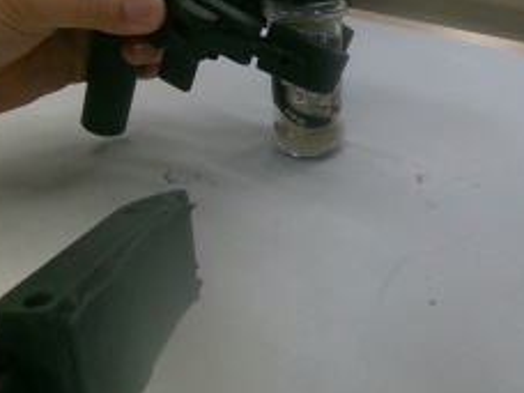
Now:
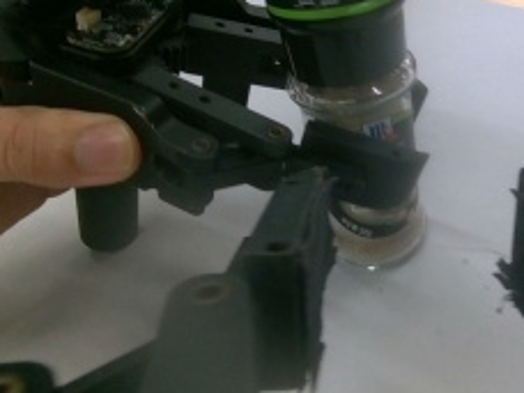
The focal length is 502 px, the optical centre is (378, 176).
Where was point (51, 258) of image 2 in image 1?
[53, 152]
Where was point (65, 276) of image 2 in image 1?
[65, 162]
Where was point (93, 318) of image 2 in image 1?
[88, 182]
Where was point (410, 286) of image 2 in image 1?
[328, 172]
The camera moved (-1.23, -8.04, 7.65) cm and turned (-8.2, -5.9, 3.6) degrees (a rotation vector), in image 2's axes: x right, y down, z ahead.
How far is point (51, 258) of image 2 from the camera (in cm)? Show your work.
Match in image 1: (53, 152)
Lens distortion: small
Without the rotation = (53, 152) rotated by (8.2, 5.9, -3.6) degrees = (115, 101)
Disparity in y = 101 - 258 = -157 px
Pixels from centre = 101 - 176 = -75 px
Depth = (focal length × move down - pixels from centre × move ahead) / disparity = (502 × (-8.04) - (-75) × 7.65) / (-157) = (-4036.08 - (-573.75)) / (-157) = -3462.33 / (-157) = 22.1 cm
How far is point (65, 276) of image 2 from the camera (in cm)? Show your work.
Match in image 1: (65, 162)
Lens distortion: small
Without the rotation = (65, 162) rotated by (8.2, 5.9, -3.6) degrees = (127, 110)
Disparity in y = 110 - 276 = -166 px
Pixels from centre = 110 - 176 = -66 px
Depth = (focal length × move down - pixels from centre × move ahead) / disparity = (502 × (-8.04) - (-66) × 7.65) / (-166) = (-4036.08 - (-504.9)) / (-166) = -3531.18 / (-166) = 21.3 cm
